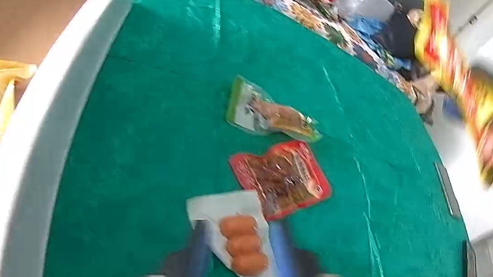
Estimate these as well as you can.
Q1. the red fish-snack packet located at x=289, y=181 how wide
A1. 7.5 centimeters

Q2. Between the green patterned cloth located at x=153, y=144 and the red fish-snack packet located at x=289, y=181, which is further from where the shot was taken?
A2. The red fish-snack packet

